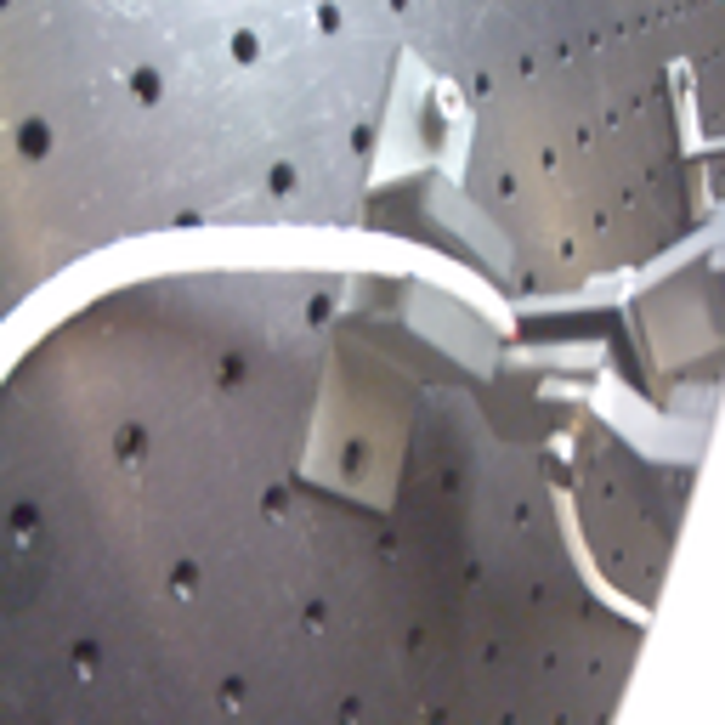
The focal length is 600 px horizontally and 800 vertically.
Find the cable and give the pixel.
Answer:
(201, 252)

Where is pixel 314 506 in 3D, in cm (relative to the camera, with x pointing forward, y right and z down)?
(14.3, -1.3, 2.6)

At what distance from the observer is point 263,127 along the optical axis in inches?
5.22

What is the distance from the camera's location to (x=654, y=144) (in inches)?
9.78

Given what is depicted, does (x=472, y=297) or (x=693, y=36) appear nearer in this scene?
(x=472, y=297)

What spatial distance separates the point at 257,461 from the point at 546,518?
0.367 feet

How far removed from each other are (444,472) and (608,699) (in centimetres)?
13.6

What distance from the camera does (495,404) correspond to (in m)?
0.14

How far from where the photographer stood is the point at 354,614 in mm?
151

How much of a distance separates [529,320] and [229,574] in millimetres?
82

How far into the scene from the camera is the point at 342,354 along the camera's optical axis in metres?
0.14

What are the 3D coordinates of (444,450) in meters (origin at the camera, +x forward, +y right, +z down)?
(0.169, 0.022, 0.018)

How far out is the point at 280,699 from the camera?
5.43 inches

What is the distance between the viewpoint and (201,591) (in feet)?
0.41

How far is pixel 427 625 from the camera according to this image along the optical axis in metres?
0.17

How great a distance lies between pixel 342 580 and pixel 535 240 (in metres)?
0.11

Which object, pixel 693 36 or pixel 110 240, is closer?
pixel 110 240

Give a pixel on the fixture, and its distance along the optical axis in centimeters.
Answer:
(370, 404), 14.9 centimeters

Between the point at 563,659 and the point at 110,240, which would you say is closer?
the point at 110,240
